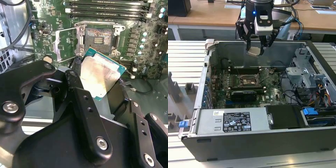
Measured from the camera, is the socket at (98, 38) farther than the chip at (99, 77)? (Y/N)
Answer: Y
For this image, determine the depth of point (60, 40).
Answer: 29.8 cm
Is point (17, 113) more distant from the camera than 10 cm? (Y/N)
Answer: N
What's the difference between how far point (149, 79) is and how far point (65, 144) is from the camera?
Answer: 28.0 cm
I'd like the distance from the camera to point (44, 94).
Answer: 10.9 cm
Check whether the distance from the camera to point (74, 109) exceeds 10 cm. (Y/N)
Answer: N
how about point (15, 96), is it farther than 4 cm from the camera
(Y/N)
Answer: Y
